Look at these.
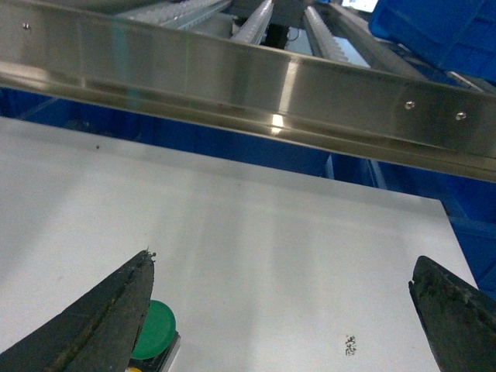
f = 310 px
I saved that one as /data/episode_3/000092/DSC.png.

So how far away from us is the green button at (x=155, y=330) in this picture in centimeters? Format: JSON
{"value_cm": 20.2}
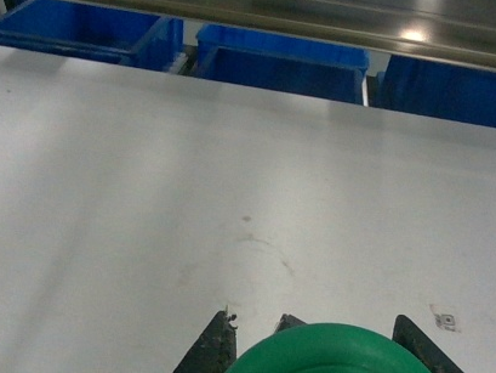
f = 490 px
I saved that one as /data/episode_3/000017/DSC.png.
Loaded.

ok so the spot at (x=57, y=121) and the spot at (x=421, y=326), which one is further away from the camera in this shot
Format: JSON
{"value": "spot at (x=57, y=121)"}
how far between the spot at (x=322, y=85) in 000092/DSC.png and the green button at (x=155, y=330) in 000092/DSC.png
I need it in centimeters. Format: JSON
{"value_cm": 27.7}
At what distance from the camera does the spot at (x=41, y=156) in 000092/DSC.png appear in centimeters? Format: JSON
{"value_cm": 40.1}
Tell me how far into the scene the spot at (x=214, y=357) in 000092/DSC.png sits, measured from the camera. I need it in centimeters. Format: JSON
{"value_cm": 26.6}
